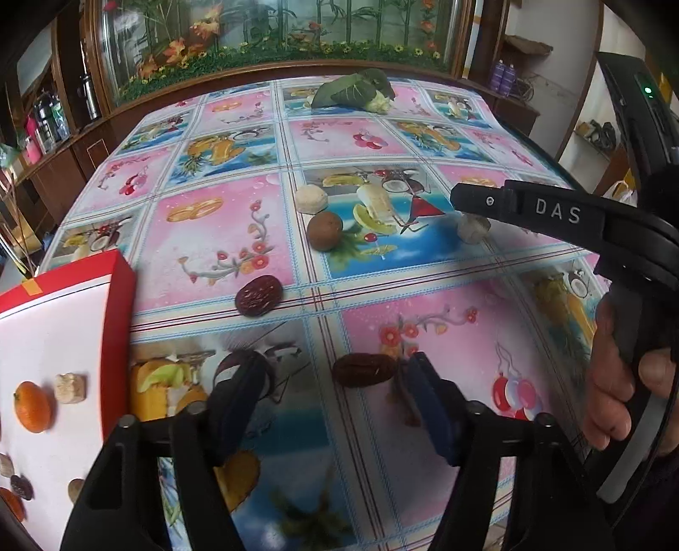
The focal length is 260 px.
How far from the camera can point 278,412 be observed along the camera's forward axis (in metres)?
0.12

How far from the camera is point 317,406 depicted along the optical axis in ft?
0.39

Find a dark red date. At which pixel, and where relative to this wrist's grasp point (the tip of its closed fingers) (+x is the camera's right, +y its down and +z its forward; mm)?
[364,370], offset (13, 4, -14)

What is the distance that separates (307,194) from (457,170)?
18.4 centimetres

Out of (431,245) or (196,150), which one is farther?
(196,150)

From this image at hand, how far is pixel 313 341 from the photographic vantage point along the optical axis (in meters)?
0.14

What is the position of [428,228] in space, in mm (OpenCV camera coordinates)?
(72, -46, 193)

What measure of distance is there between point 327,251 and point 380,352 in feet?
0.25

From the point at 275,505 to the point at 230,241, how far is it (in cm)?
16.7

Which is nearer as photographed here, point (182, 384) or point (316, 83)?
point (182, 384)

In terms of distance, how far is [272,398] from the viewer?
0.389ft

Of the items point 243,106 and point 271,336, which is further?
point 243,106

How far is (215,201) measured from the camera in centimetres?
20.1

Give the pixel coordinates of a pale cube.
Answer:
(70, 387)

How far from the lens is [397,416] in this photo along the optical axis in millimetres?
116

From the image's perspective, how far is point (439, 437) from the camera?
0.237 feet

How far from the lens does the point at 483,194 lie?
126mm

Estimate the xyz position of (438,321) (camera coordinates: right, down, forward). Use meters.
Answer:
(0.061, 0.020, 0.148)

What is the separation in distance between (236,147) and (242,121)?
0.326 feet
